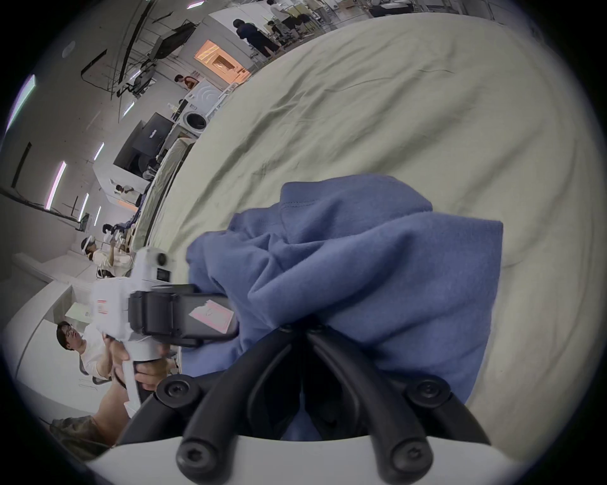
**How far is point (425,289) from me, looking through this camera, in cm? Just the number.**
6.6

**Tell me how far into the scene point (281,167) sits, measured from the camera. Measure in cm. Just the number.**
17.3

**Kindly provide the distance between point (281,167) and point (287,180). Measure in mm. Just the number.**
24

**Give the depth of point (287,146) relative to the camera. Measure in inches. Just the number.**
7.1

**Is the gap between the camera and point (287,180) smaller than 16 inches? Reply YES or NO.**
YES

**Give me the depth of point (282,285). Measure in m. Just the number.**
0.083

